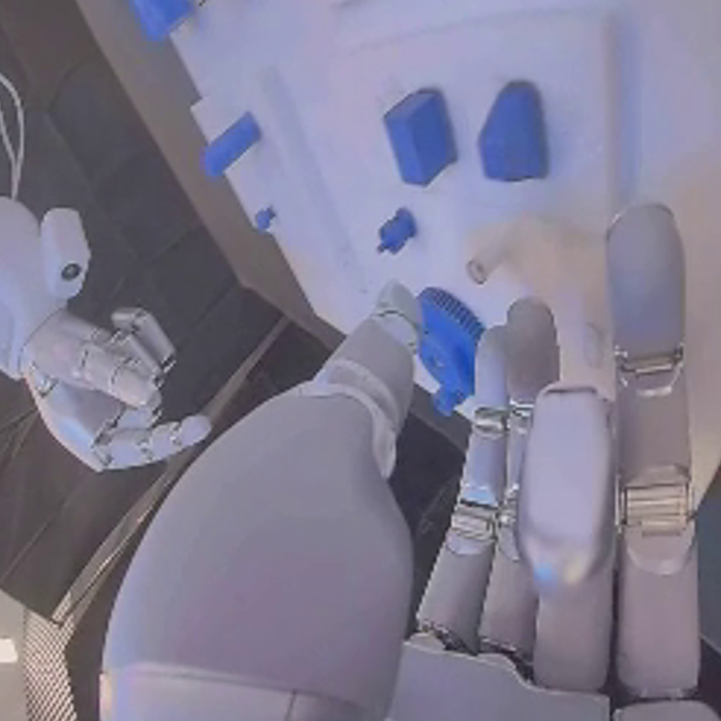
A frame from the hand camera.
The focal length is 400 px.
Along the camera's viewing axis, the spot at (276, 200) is 29.3 centimeters out.
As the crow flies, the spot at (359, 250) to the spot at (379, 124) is 10.9 centimeters.
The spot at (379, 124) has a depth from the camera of 16.1 centimeters.
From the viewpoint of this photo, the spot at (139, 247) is 106.6 centimeters away.
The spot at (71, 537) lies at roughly 106.1 centimeters from the camera.
